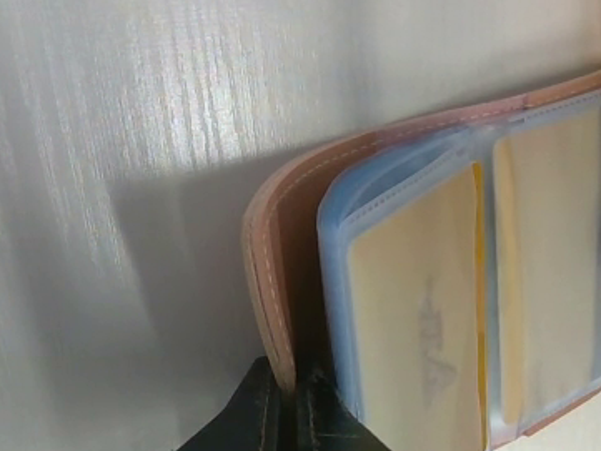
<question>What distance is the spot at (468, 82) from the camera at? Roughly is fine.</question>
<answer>0.16 meters, roughly.</answer>
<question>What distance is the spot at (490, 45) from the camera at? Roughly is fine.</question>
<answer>0.16 meters, roughly.</answer>
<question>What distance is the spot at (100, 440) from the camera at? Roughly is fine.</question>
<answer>0.13 meters, roughly.</answer>
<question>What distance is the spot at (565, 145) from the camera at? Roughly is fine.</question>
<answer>0.17 meters, roughly.</answer>
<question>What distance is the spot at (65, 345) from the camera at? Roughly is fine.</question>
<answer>0.12 meters, roughly.</answer>
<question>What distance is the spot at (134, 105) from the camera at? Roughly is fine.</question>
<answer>0.12 meters, roughly.</answer>
